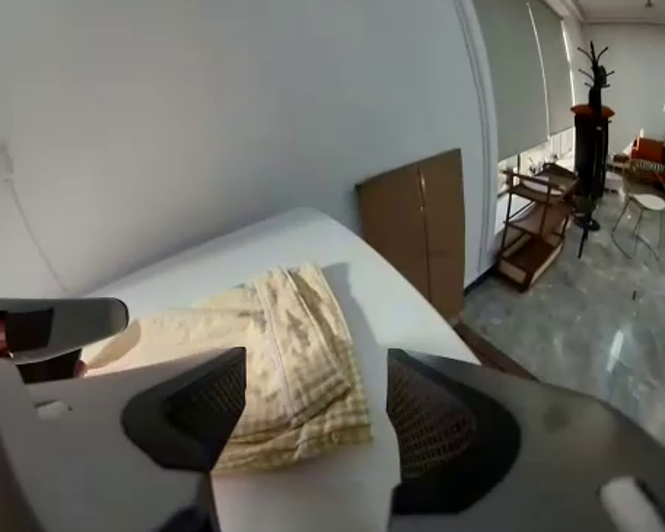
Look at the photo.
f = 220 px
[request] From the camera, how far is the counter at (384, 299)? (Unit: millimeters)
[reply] The depth is 207 mm.
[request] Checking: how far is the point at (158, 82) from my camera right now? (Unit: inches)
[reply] It's about 13.7 in away.
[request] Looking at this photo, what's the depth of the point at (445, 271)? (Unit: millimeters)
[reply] The depth is 1081 mm.
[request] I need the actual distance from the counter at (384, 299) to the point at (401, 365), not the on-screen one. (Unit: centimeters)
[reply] They're about 12.8 cm apart.
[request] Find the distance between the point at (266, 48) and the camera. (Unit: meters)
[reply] Somewhere near 0.419 m.
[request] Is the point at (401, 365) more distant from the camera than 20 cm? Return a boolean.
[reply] false
